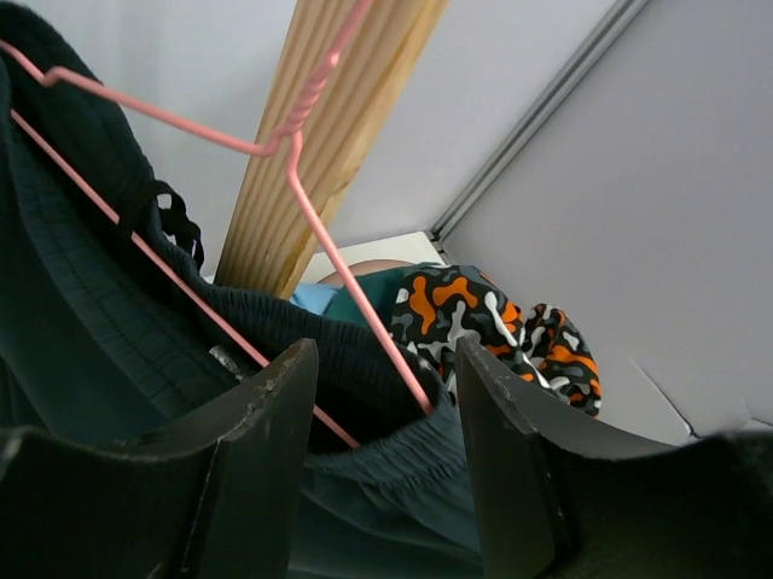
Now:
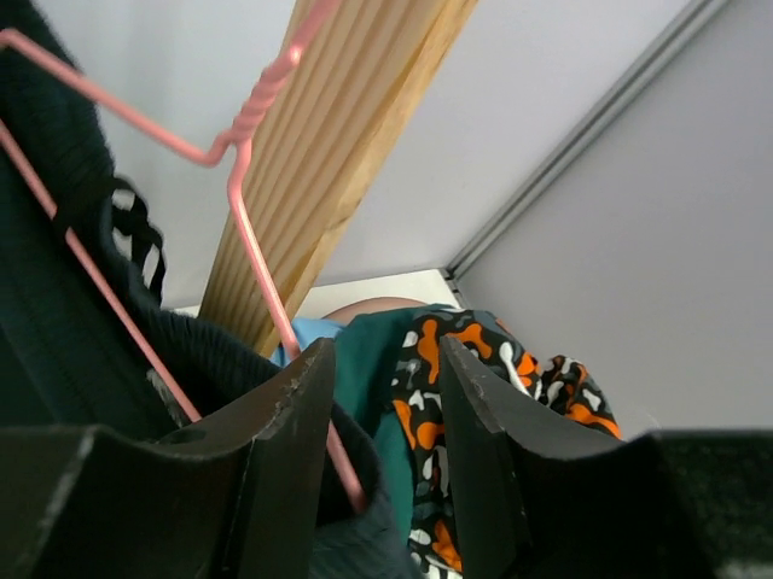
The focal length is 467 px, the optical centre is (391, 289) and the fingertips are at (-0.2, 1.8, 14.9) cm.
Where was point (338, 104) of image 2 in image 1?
[339, 87]
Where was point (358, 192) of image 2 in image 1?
[357, 159]
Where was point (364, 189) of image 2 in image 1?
[362, 157]
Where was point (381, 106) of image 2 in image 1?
[375, 89]
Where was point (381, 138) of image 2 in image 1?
[375, 114]
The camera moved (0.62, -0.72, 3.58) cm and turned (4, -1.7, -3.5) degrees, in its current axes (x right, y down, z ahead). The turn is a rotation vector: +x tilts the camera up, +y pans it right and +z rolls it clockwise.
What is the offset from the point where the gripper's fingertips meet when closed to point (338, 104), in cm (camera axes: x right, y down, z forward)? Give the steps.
In image 1: (339, 87)
Lens distortion: small
Corrected for the turn = (339, 87) rotated by (-4, 1.7, 3.5) degrees = (365, 123)
Parallax in x = 365 - 338 = 27 px
Pixels from centre = 365 - 391 = -26 px
Depth = (focal length * move right - pixels from centre * move ahead) / parallax = (467 * 0.62 - (-26) * 3.58) / 27 = (289.54 - (-93.08)) / 27 = 382.62 / 27 = 14.2 cm
Right of the camera = (x - centre x) * depth / focal length = (338 - 391) * 14.2 / 467 = -1.6 cm
Down from the camera = (y - centre y) * depth / focal length = (104 - 289) * 14.2 / 467 = -5.6 cm
Offset = (right, down, depth) - fingertips = (-1.6, -5.6, 14.2) - (-0.2, 1.8, 14.9) = (-1.4, -7.4, -0.7) cm
Is that point where the fingertips would close? no
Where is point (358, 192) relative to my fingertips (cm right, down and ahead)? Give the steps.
In image 1: (357, 159)
Lens distortion: small
Corrected for the turn = (357, 159) rotated by (-4, 1.7, 3.5) degrees = (378, 192)
Parallax in x = 378 - 358 = 20 px
Pixels from centre = 378 - 391 = -13 px
Depth = (focal length * move right - pixels from centre * move ahead) / parallax = (467 * 0.62 - (-13) * 3.58) / 20 = (289.54 - (-46.54)) / 20 = 336.08 / 20 = 16.8 cm
Right of the camera = (x - centre x) * depth / focal length = (358 - 391) * 16.8 / 467 = -1.2 cm
Down from the camera = (y - centre y) * depth / focal length = (192 - 289) * 16.8 / 467 = -3.5 cm
Offset = (right, down, depth) - fingertips = (-1.2, -3.5, 16.8) - (-0.2, 1.8, 14.9) = (-1.0, -5.3, 1.9) cm
Is that point where the fingertips would close? no
